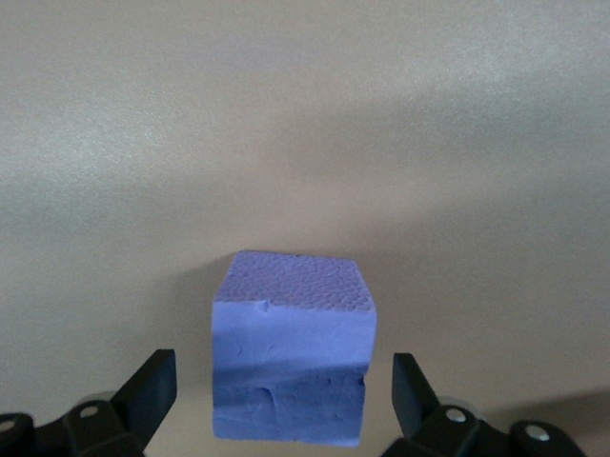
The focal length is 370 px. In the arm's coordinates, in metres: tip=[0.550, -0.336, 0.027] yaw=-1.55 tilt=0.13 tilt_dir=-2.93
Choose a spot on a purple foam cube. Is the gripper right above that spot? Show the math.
Purple foam cube: at (294, 347)
Where the gripper would land: (284, 372)
Error right in the image ≈ 0.006 m
Error up in the image ≈ 0.026 m
Image right, in the arm's axes = (cos(yaw), sin(yaw)) = (cos(-1.55), sin(-1.55)) = (0.021, -1.000)
Image up, in the arm's axes = (-sin(yaw), cos(yaw)) = (1.000, 0.021)
Move = error right × image right + error up × image up = 0.006 × (0.021, -1.000) + 0.026 × (1.000, 0.021) = (0.026, -0.005) m
Goal = tip + move = (0.550, -0.336) + (0.026, -0.005) = (0.576, -0.341) m
Length of the move = √(0.026² + (-0.005)²) = 0.026 m
Lined up (within 0.02 m)? 0.026 ≥ 0.02, so no
